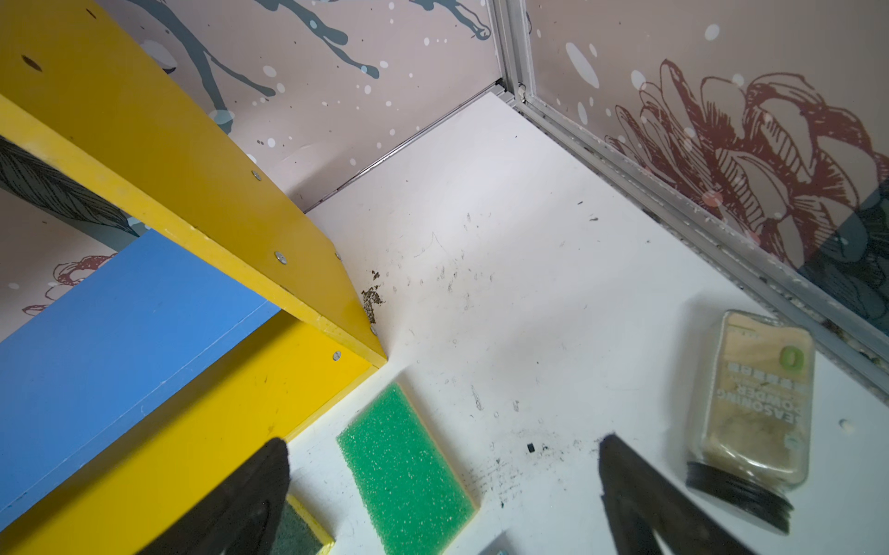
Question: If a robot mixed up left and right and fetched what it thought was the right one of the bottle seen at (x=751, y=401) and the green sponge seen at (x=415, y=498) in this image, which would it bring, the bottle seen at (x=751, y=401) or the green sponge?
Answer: The green sponge.

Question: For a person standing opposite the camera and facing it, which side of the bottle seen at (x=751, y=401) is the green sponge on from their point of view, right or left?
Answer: Right.

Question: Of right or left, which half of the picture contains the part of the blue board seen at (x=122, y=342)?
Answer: Left.

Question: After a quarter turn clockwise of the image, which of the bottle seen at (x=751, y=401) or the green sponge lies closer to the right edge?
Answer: The bottle.

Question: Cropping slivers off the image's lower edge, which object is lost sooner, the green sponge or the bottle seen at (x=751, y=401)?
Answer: The green sponge.

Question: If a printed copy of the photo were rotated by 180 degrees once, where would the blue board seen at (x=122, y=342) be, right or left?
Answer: Right.

